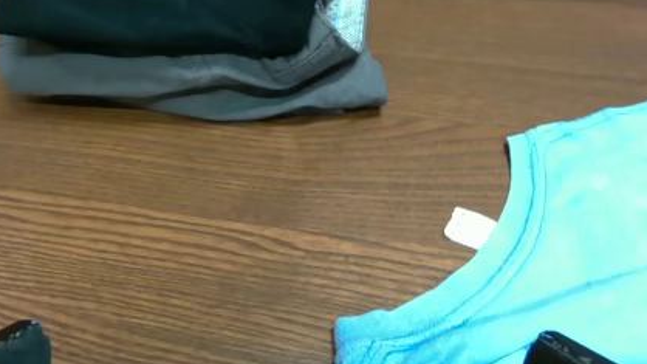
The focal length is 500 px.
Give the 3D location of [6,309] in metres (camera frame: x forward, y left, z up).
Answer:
(0.231, 0.152, -0.061)

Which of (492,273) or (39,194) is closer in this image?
(492,273)

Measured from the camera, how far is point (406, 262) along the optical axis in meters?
0.268

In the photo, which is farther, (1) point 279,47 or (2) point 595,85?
(2) point 595,85

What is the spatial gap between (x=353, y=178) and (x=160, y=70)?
14.2cm

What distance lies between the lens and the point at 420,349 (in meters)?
0.227

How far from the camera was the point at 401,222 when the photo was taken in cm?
28.8

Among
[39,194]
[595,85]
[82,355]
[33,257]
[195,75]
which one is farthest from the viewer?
[595,85]

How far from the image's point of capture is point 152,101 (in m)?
0.340

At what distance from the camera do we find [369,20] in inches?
18.76

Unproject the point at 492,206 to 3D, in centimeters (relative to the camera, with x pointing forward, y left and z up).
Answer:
(30.2, -9.9, -1.4)

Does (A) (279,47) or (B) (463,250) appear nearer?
(B) (463,250)

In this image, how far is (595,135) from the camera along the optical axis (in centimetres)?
35.8

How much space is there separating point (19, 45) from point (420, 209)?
0.280 m

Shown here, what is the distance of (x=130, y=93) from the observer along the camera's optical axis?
1.083 feet

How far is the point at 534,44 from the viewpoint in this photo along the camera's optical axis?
0.457 m

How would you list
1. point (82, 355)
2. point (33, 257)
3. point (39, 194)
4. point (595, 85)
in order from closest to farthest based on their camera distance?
point (82, 355) < point (33, 257) < point (39, 194) < point (595, 85)

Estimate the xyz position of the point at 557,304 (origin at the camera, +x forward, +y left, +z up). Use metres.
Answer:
(0.254, -0.114, -0.060)

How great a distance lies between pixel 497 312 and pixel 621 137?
19.0cm

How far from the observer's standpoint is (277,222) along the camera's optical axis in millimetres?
283

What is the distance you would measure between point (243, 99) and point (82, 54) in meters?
0.108

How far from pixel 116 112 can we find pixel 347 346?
23.6cm

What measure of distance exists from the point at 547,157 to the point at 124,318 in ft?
0.897
